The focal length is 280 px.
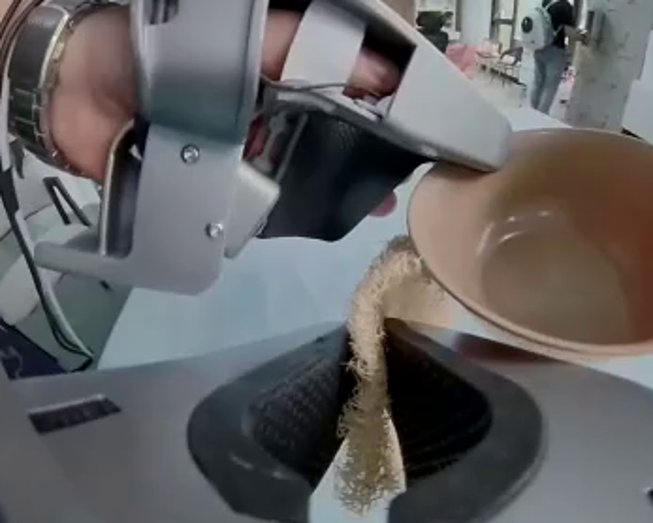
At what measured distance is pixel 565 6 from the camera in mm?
1392

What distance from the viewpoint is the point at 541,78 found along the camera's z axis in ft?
6.684

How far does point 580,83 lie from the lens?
6.290 ft

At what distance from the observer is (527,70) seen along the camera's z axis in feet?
8.751

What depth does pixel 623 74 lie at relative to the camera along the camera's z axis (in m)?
1.351

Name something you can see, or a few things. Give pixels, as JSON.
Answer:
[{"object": "bowl", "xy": [597, 243]}]

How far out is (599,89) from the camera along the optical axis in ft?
5.600

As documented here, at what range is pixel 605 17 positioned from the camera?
1234mm

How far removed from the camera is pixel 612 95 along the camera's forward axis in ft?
5.181
